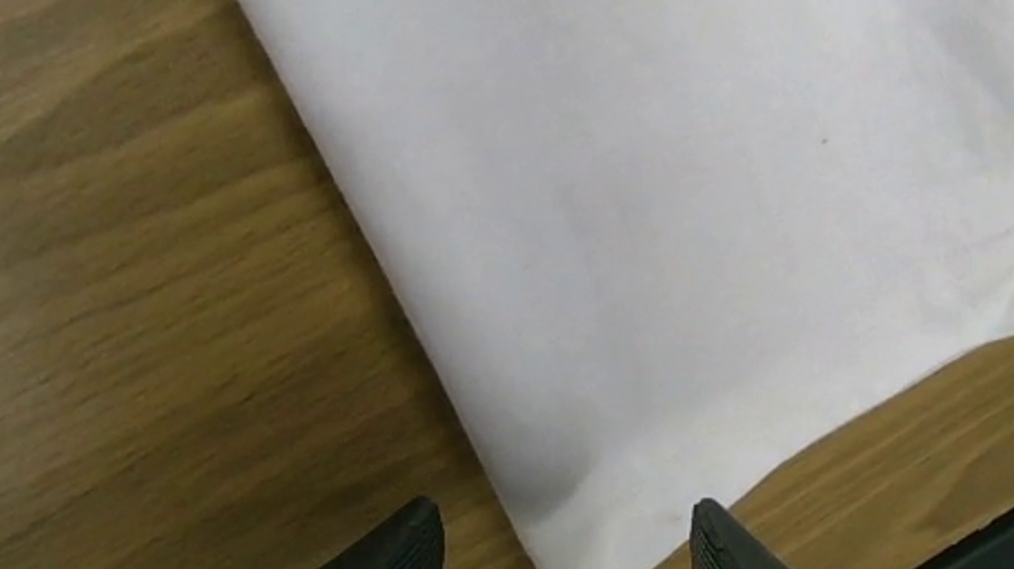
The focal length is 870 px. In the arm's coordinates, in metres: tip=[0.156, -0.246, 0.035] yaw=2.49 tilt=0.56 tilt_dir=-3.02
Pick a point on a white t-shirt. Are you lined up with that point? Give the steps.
White t-shirt: at (697, 147)
Going straight down, the gripper lands at: (530, 476)
Gap right in the picture ≈ 0.032 m
Gap up in the picture ≈ 0.057 m
Picture right, in the arm's axes = (cos(yaw), sin(yaw)) = (cos(2.49), sin(2.49)) = (-0.795, 0.606)
Picture up, in the arm's axes = (-sin(yaw), cos(yaw)) = (-0.606, -0.795)
Move = gap right * picture right + gap up * picture up = 0.032 * (-0.795, 0.606) + 0.057 * (-0.606, -0.795) = (-0.060, -0.026) m
Target = tip + move = (0.156, -0.246) + (-0.060, -0.026) = (0.096, -0.272) m
Length of the move = sqrt((-0.060)^2 + (-0.026)^2) = 0.065 m
Lined up (within 0.02 m)? 0.065 >= 0.02, so no
